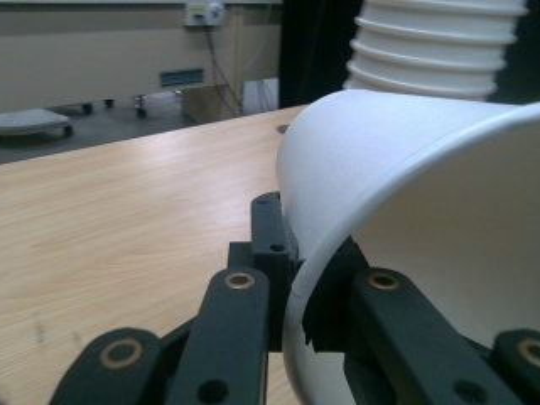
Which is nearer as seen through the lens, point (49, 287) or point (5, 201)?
point (49, 287)

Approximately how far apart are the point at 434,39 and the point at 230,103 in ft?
5.50

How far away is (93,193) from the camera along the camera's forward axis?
1.272ft

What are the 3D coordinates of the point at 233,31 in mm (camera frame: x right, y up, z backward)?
(-161, 754, -1593)

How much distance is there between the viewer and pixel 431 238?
0.521 feet

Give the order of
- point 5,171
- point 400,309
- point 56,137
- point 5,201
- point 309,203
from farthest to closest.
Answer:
point 56,137 > point 5,171 > point 5,201 > point 309,203 > point 400,309

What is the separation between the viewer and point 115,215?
35.8cm

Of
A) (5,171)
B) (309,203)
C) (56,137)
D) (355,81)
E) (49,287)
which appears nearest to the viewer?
(309,203)

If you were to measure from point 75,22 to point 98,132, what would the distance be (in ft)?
2.38

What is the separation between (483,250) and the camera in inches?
5.78

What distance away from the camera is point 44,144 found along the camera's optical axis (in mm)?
1719

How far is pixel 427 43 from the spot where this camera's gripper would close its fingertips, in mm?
148

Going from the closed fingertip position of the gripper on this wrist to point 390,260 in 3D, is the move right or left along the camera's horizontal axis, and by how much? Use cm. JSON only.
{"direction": "right", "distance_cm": 4.9}

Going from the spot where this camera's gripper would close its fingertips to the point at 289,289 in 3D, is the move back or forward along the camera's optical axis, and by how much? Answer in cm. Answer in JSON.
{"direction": "back", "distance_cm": 3.2}

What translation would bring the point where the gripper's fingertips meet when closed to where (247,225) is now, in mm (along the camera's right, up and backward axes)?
(-27, -16, -251)

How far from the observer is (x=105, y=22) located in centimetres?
129.0

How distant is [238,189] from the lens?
42.0 centimetres

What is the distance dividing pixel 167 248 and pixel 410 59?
0.24 meters

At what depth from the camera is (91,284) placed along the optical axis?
0.28m

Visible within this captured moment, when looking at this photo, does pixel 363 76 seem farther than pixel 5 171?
No

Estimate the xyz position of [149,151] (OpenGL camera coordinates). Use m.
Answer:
(-0.163, 0.070, -0.484)

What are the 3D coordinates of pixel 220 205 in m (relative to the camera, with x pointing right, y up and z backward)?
(-0.054, -0.003, -0.390)

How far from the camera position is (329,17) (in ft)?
4.69

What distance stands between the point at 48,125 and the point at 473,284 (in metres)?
2.02

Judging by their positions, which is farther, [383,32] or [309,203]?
[383,32]

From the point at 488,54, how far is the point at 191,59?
1521mm
